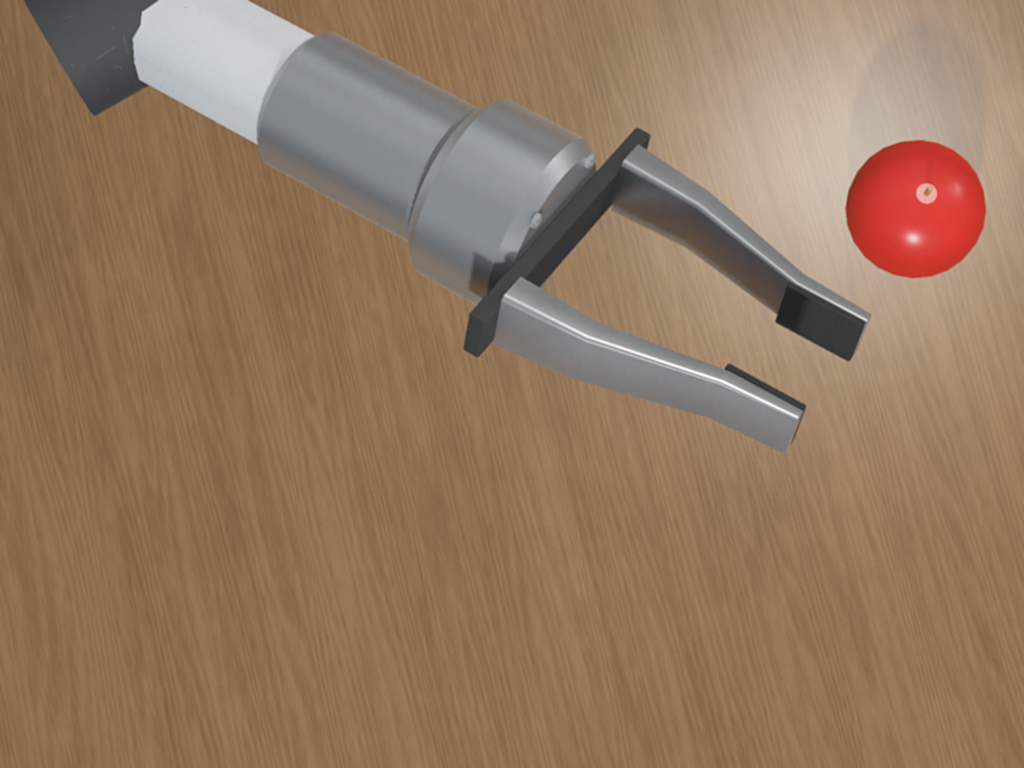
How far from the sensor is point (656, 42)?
39.70 inches

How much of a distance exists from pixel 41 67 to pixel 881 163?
0.386 m

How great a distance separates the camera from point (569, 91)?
1005mm

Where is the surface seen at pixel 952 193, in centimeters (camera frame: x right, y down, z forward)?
(18.9, -8.2, 93.9)

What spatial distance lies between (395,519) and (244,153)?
183 millimetres

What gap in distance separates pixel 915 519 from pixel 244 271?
32.2cm

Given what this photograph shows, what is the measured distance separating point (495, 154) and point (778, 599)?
0.350 m

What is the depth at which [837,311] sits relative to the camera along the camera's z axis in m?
0.692

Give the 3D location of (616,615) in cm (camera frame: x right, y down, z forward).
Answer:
(4.6, 10.2, 96.6)

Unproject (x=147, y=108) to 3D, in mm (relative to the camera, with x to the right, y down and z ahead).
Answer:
(-168, -127, 1006)

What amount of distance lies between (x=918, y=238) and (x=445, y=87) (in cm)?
22.8

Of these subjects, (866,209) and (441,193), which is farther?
(866,209)

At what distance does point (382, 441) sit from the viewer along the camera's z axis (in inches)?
38.58

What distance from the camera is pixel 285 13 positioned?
101.3cm

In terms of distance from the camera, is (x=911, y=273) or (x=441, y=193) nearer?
(x=441, y=193)

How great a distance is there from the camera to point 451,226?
0.687m

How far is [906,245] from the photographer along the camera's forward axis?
943 mm

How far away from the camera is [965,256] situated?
958 millimetres

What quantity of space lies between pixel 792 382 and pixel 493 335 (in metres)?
0.325

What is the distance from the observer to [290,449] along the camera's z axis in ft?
3.215

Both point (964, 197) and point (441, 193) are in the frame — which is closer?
point (441, 193)
